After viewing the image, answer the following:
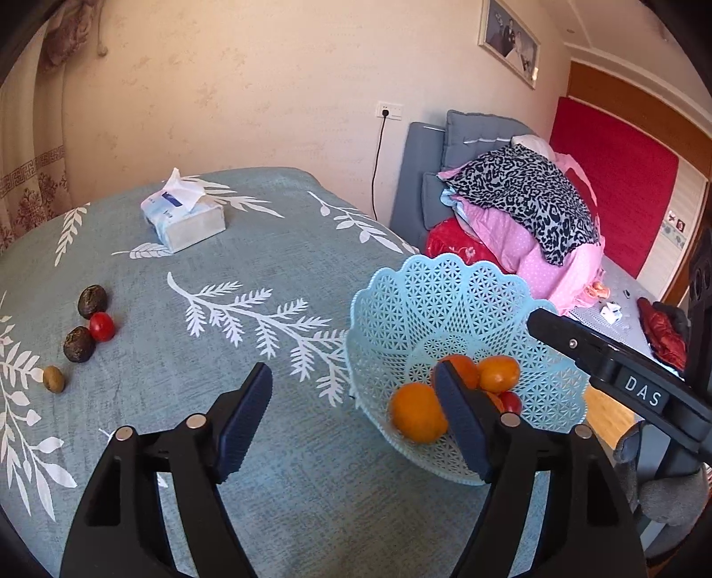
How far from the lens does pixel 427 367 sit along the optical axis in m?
0.232

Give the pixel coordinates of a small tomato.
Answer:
(101,327)

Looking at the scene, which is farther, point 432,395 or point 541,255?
point 541,255

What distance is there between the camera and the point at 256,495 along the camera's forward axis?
133mm

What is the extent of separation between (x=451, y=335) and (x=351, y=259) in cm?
15.4

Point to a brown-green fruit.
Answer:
(53, 378)

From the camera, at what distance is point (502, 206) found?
1115 millimetres

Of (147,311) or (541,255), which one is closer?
(147,311)

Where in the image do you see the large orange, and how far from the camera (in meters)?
[417,413], 0.154 meters

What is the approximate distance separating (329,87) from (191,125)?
0.629 meters

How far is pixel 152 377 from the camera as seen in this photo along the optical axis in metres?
0.177

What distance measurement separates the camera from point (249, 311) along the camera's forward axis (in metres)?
0.255

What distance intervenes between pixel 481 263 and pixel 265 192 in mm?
392

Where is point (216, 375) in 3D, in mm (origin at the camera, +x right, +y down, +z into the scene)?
(-111, 66, 196)

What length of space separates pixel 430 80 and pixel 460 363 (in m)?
1.688

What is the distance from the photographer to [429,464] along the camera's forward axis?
129 mm

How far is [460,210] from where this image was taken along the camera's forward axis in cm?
131.8

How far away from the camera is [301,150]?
1119mm

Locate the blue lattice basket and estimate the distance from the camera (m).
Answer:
(445, 293), 0.271 m

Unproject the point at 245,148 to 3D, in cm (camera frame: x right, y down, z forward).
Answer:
(-45.0, -60.9, 96.9)

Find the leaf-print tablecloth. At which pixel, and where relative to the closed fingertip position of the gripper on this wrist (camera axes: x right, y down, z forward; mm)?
[276,266], offset (-90, -67, 184)
